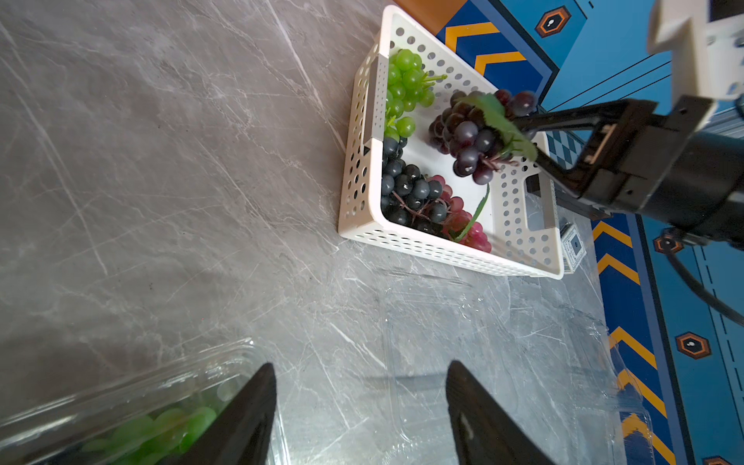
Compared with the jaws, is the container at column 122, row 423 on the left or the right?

For alignment with the container at column 122, row 423, the direction of travel is left.

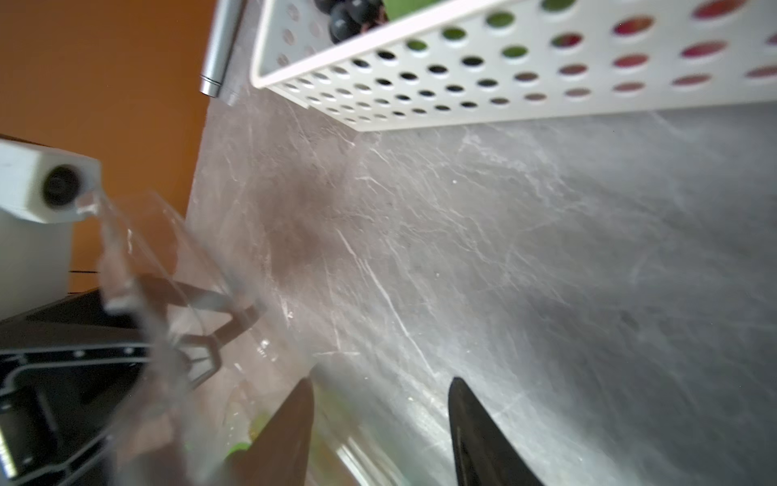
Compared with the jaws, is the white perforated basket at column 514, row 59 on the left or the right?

For alignment with the white perforated basket at column 514, row 59, the direction of travel is right.

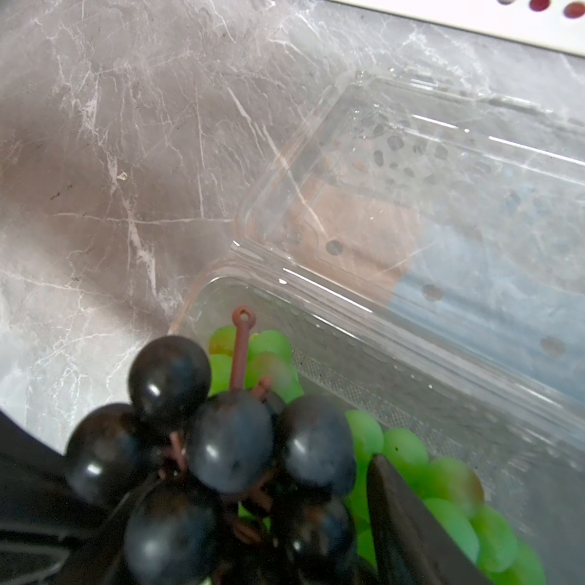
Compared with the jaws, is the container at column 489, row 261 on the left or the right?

For alignment with the container at column 489, row 261, the direction of travel is right.

